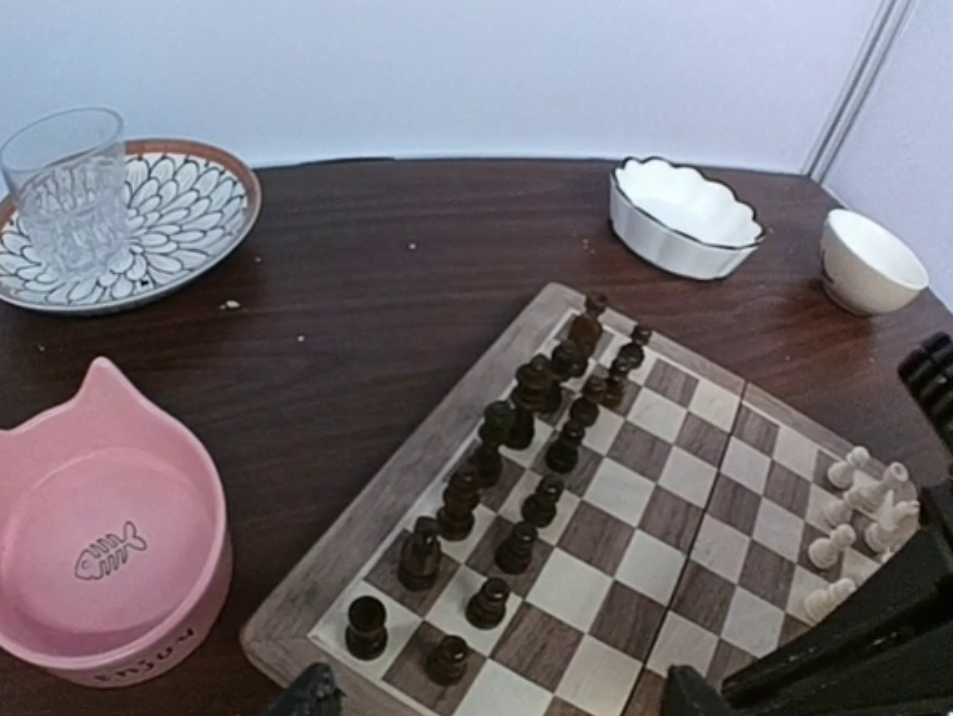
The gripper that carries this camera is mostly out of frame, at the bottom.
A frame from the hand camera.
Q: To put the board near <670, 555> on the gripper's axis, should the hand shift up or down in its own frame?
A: Go down.
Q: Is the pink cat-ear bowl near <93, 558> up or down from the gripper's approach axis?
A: Move down.
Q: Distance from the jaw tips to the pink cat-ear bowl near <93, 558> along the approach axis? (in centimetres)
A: Around 10.7 cm to go.
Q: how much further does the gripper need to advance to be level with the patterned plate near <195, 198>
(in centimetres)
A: Roughly 36.1 cm ahead of the tips.
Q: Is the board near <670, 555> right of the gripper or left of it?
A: It's right for the board near <670, 555>.
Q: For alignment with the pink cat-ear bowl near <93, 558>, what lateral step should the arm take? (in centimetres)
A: 18.1 cm to the left.
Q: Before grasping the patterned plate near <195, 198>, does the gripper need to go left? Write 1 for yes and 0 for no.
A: 1
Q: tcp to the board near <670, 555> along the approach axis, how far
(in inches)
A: About 6.0 in.
